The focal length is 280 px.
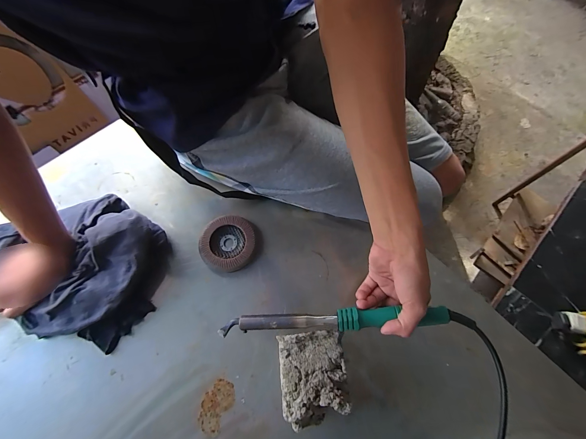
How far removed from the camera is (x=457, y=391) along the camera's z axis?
37.4 centimetres

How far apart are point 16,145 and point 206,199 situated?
0.793ft

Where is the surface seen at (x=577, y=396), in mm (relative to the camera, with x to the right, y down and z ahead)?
(369, 230, 359)

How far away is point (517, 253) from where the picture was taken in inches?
42.04

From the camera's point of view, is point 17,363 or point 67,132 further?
point 67,132

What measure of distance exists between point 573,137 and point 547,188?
12.10 inches

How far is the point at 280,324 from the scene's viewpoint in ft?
1.116

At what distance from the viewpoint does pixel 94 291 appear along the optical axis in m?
0.383

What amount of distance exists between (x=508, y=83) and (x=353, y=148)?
2.337 metres

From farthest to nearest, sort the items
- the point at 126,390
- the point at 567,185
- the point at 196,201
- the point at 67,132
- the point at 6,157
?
the point at 567,185, the point at 67,132, the point at 196,201, the point at 126,390, the point at 6,157

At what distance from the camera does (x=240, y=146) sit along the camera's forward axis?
37.0 cm

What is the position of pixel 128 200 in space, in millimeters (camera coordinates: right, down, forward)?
(-284, -33, 478)

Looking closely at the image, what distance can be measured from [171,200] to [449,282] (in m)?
0.482

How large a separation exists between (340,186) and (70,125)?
1.235m

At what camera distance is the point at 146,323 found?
1.353ft

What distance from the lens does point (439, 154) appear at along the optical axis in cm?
45.8

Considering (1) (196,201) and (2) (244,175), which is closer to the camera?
(2) (244,175)

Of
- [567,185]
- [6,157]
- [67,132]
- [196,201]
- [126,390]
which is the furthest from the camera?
[567,185]

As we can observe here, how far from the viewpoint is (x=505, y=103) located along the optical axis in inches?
63.86

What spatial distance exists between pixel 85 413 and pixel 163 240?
0.250m

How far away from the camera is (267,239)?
0.453m

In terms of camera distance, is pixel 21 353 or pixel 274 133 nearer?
pixel 274 133

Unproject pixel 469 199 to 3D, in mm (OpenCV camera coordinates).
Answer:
(853, -95, 1339)
